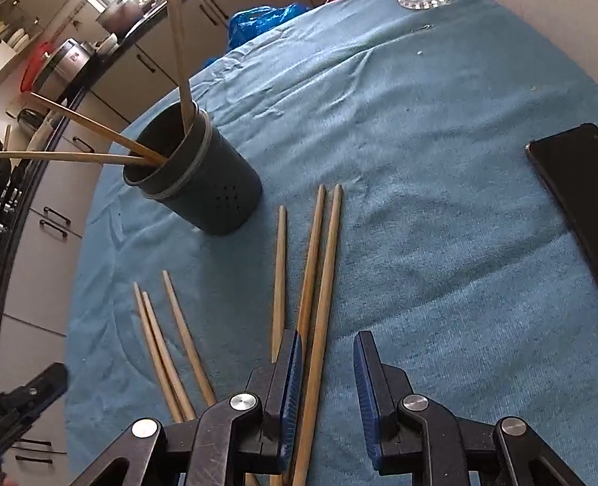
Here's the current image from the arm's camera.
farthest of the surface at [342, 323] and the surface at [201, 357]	the surface at [201, 357]
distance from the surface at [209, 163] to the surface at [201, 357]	15 centimeters
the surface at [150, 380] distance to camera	26 centimeters
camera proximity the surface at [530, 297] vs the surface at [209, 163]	the surface at [530, 297]
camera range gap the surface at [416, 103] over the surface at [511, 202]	7 centimeters
